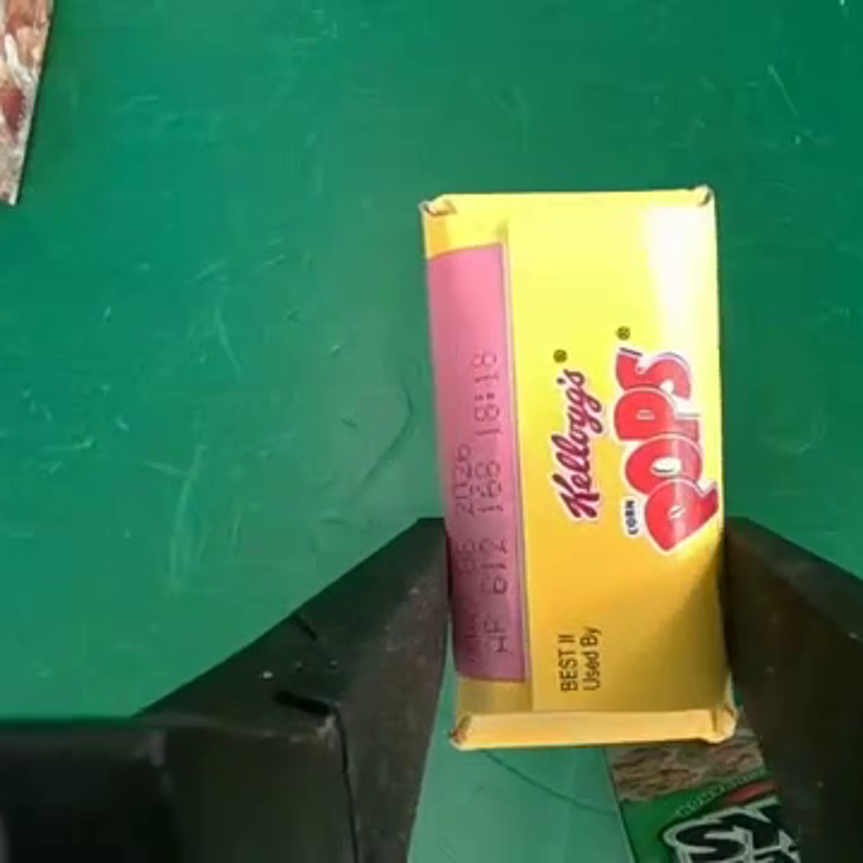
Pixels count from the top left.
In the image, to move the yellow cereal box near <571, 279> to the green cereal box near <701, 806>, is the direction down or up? down
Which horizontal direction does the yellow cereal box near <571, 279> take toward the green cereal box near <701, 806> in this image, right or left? right
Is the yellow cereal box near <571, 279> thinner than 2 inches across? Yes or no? yes
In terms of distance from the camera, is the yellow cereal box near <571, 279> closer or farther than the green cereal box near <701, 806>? closer
